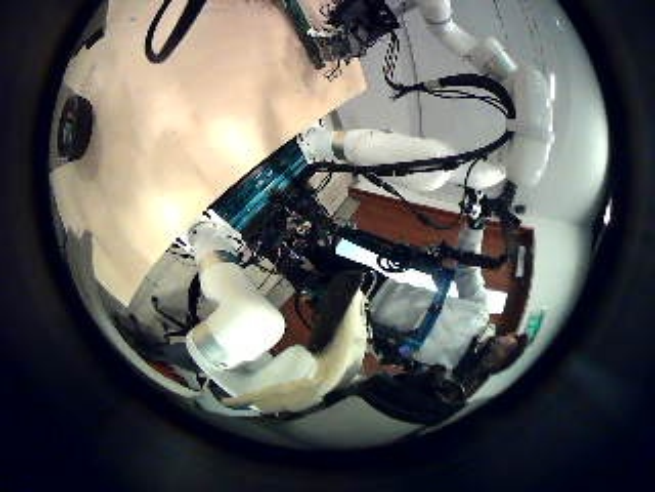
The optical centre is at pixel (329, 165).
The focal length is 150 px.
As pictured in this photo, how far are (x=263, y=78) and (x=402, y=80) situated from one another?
972mm

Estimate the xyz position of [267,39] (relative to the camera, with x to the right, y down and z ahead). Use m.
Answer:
(-0.167, -0.337, 0.320)

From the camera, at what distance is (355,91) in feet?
2.074

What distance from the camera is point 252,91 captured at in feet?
1.081

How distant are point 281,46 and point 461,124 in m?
1.156

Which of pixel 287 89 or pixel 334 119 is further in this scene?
pixel 334 119

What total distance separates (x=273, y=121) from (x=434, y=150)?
0.386m

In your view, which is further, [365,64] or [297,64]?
[365,64]

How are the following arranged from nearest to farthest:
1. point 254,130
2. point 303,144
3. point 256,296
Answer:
point 256,296 → point 254,130 → point 303,144

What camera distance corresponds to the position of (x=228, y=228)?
35.5 cm

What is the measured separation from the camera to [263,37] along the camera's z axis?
1.017 ft

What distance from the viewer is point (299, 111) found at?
443 mm

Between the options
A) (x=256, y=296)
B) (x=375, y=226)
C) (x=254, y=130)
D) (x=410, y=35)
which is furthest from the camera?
(x=375, y=226)

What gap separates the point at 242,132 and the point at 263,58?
0.655 ft

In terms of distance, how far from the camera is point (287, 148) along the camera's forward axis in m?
0.479

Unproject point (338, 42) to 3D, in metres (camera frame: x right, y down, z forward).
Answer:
(0.022, -0.307, 0.317)

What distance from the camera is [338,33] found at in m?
0.327

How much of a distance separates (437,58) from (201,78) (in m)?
1.142

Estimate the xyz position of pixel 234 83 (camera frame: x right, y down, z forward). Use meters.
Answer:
(-0.219, -0.191, 0.292)

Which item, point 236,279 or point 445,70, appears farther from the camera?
point 445,70

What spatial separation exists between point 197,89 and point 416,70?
1.135 meters

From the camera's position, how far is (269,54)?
13.22 inches

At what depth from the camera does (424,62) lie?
764 mm
